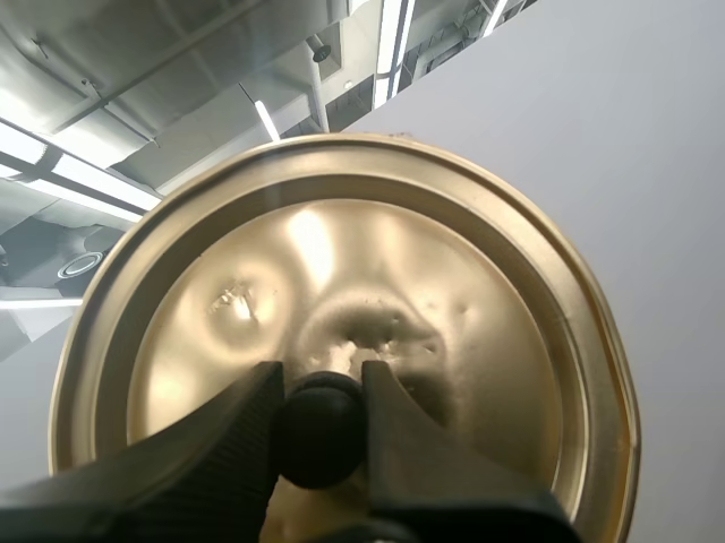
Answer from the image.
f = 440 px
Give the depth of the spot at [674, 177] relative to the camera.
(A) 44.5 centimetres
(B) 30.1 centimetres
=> A
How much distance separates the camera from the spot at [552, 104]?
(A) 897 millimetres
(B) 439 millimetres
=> B
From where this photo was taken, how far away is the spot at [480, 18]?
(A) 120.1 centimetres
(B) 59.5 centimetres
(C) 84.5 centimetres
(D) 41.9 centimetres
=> A
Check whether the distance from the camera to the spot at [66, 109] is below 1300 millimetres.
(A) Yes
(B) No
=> A
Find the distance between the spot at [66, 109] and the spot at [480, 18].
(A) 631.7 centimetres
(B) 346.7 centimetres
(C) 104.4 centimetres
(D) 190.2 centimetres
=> C
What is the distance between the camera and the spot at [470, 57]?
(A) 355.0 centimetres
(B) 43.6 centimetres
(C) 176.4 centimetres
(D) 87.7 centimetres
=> B
